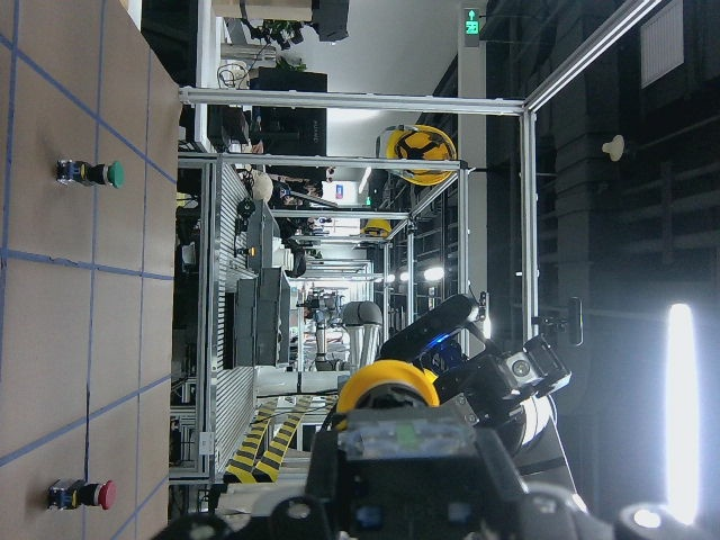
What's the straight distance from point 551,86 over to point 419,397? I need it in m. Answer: 1.230
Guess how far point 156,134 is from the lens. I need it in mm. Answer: 1163
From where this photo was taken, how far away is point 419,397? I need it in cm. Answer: 18.4
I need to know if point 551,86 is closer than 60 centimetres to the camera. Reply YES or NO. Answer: NO
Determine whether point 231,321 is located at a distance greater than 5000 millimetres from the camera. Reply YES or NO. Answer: NO
